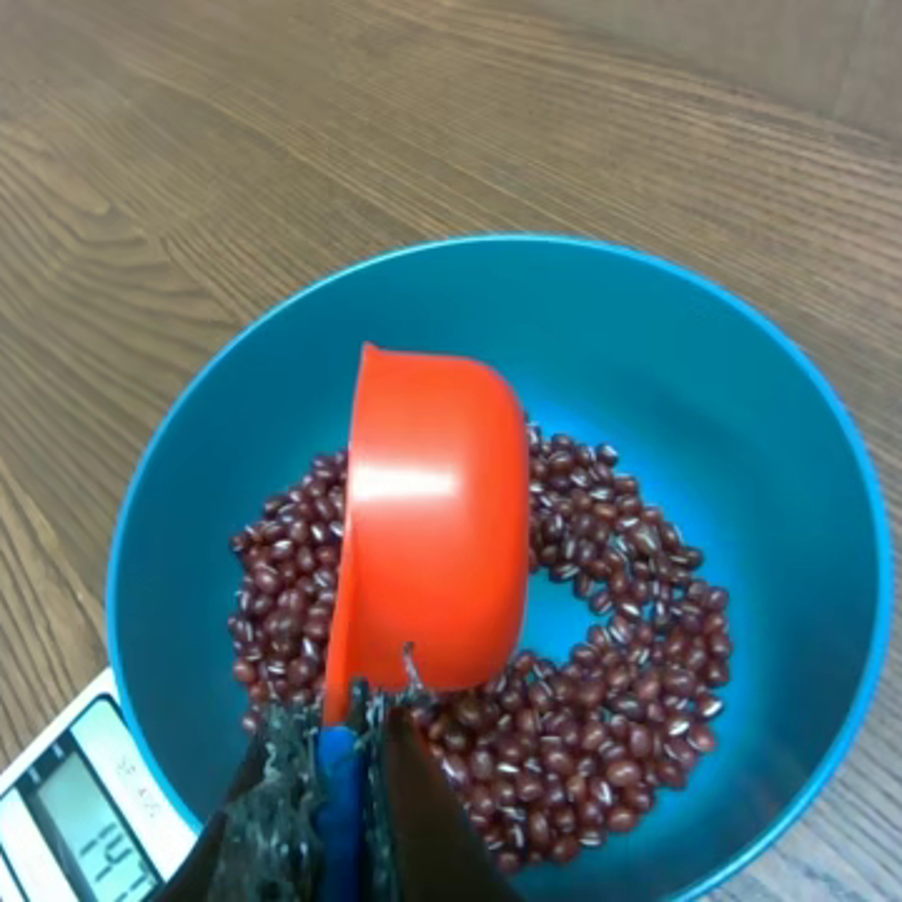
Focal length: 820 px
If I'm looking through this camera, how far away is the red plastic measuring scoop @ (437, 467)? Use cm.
12.7 cm
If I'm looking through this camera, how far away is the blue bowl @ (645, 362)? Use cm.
22.1 cm
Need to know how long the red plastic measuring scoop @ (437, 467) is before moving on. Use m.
0.055 m
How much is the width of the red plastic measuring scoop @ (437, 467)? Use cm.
3.0 cm
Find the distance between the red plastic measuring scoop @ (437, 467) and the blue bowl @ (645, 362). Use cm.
11.7 cm
